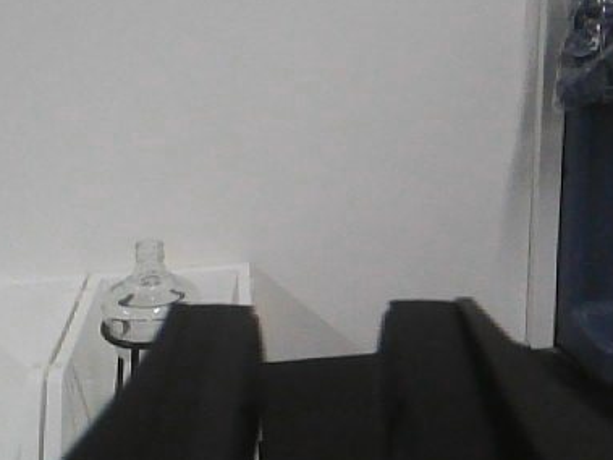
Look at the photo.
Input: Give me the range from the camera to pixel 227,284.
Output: 80.0 cm.
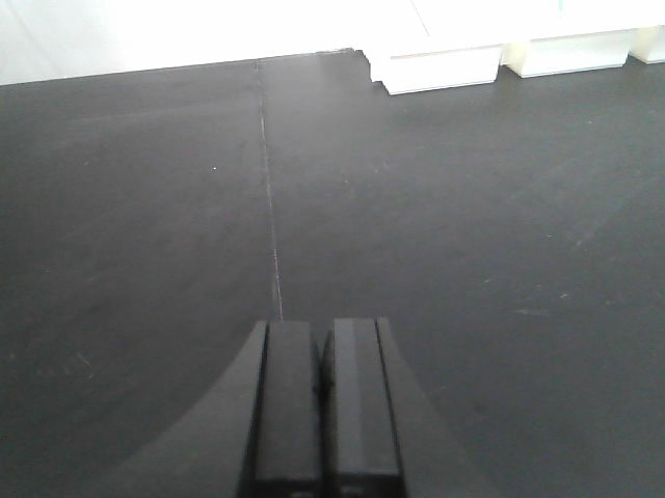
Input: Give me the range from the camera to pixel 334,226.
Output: 40.1 cm.
